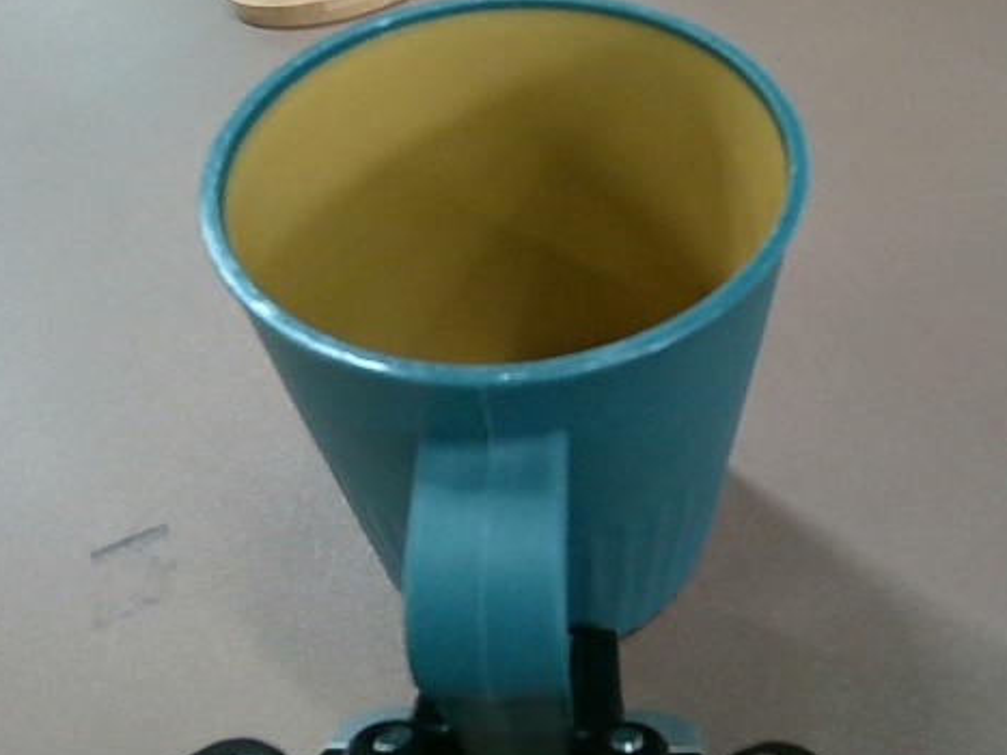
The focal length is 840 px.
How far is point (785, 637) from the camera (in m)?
0.165
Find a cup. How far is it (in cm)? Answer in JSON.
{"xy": [499, 218], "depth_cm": 15.9}
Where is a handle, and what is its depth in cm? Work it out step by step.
Location: (484, 581)
Opposite edges: (406, 611), (568, 608)
Size in pixels = √((568 − 406)² + (611 − 608)²) = 162 px
Actual size ≈ 1.7 cm
Depth = focal length × actual size / size in pixels = 840 × 1.7 / 162 = 8.8 cm
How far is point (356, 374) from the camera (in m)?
0.092
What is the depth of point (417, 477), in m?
0.094
